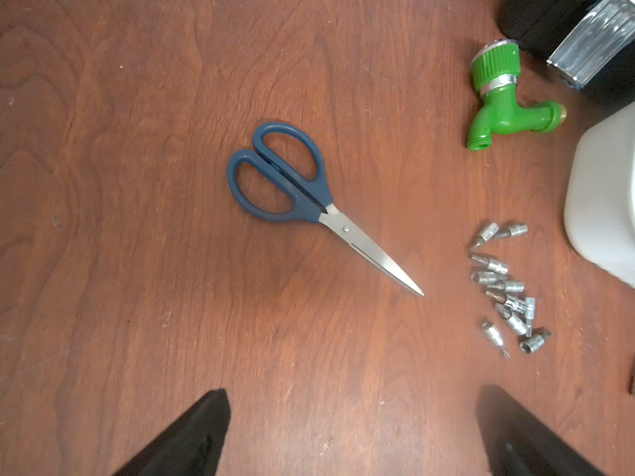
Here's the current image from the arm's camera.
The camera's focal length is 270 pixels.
Should the gripper head right in the camera's view if it wants to get sideways closer to the green tap fitting?
1. yes 2. no
-> 1.
Which side of the image has the green tap fitting in it, left or right?
1. left 2. right
-> 2.
